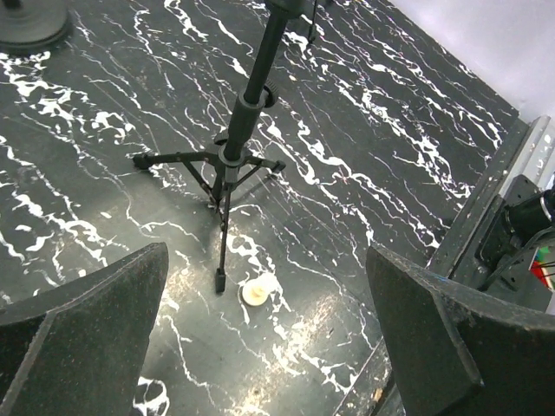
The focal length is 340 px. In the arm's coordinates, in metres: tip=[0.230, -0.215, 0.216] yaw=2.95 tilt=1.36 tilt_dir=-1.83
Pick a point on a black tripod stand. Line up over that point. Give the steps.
Black tripod stand: pixel (231, 155)
Going straight down, the gripper lands at: (208, 322)
Error right in the image ≈ -0.005 m (as if seen from straight overhead; perspective puts the point's pixel right of the landing spot)
Error up in the image ≈ 0.116 m
Image right, in the arm's axes = (cos(yaw), sin(yaw)) = (cos(2.95), sin(2.95)) = (-0.982, 0.190)
Image up, in the arm's axes = (-sin(yaw), cos(yaw)) = (-0.190, -0.982)
Move = error right × image right + error up × image up = -0.005 × (-0.982, 0.190) + 0.116 × (-0.190, -0.982) = (-0.017, -0.115) m
New position = tip + move = (0.230, -0.215) + (-0.017, -0.115) = (0.213, -0.330) m
Length of the move = √((-0.017)² + (-0.115)²) = 0.116 m
Lined up before the move (within 0.02 m)? 0.116 ≥ 0.02, so no
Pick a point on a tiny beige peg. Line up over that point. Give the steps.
Tiny beige peg: pixel (257, 291)
Going straight down, the gripper lands at: (208, 322)
Error right in the image ≈ 0.039 m
Error up in the image ≈ 0.025 m
Image right, in the arm's axes = (cos(yaw), sin(yaw)) = (cos(2.95), sin(2.95)) = (-0.982, 0.190)
Image up, in the arm's axes = (-sin(yaw), cos(yaw)) = (-0.190, -0.982)
Move = error right × image right + error up × image up = 0.039 × (-0.982, 0.190) + 0.025 × (-0.190, -0.982) = (-0.043, -0.017) m
New position = tip + move = (0.230, -0.215) + (-0.043, -0.017) = (0.187, -0.232) m
Length of the move = √((-0.043)² + (-0.017)²) = 0.046 m
Lined up before the move (within 0.02 m)? 0.046 ≥ 0.02, so no
